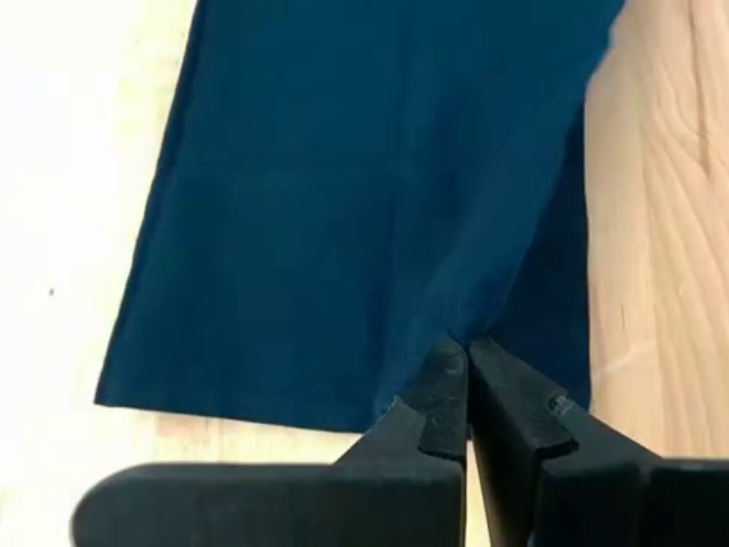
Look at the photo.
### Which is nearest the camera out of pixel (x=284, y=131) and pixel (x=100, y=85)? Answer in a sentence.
Pixel (x=284, y=131) is nearer the lens.

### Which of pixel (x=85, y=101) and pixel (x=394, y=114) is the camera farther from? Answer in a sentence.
It's pixel (x=85, y=101).

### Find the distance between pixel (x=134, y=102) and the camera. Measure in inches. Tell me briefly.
Approximately 11.3 inches.

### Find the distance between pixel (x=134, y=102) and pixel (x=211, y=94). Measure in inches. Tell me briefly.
Roughly 1.9 inches in a straight line.

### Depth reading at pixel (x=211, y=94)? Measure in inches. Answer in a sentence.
Its depth is about 10.7 inches.

